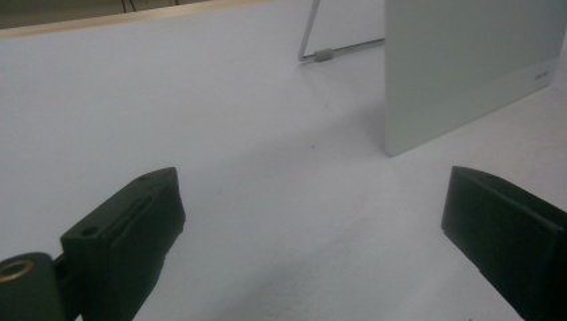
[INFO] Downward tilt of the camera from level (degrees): 45°
